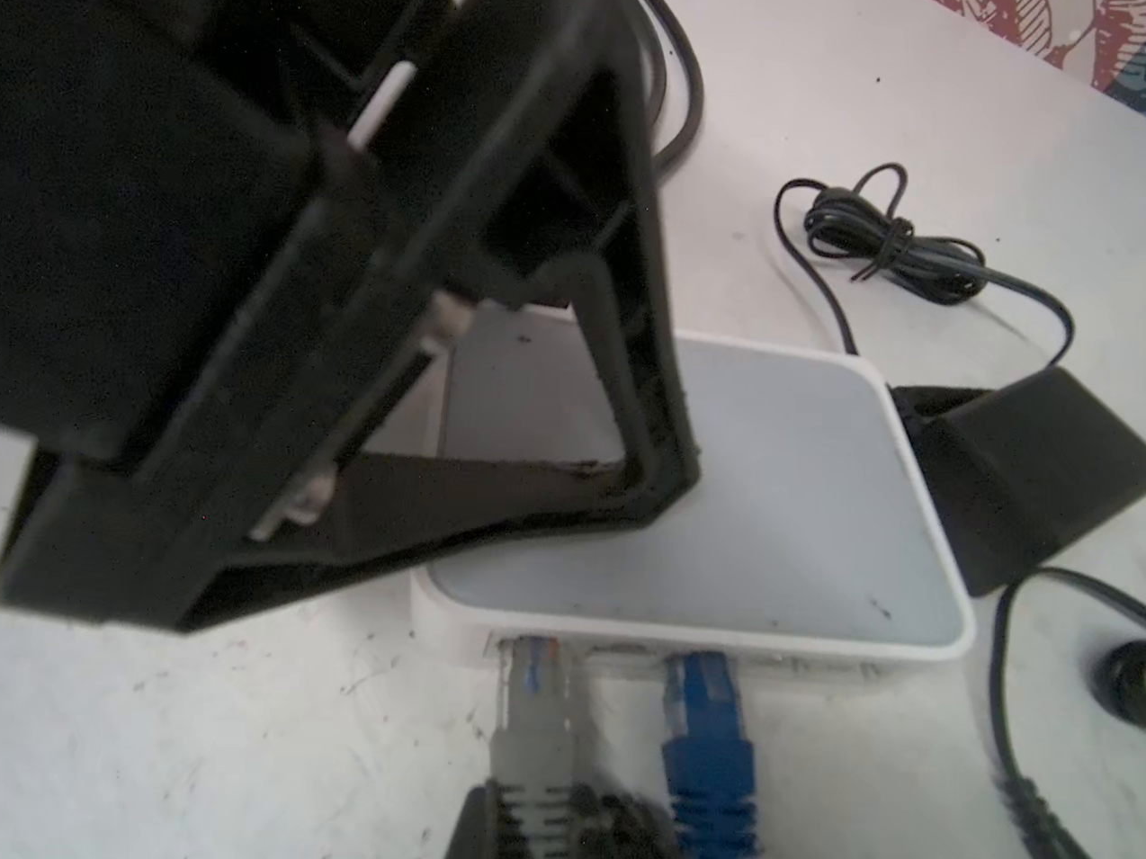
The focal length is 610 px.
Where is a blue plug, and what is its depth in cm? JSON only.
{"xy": [699, 714], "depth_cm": 9.8}
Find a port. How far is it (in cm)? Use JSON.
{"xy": [529, 651], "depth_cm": 9.8}
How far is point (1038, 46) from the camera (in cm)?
38.8
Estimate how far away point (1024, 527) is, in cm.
12.6
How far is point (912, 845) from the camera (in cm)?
11.0
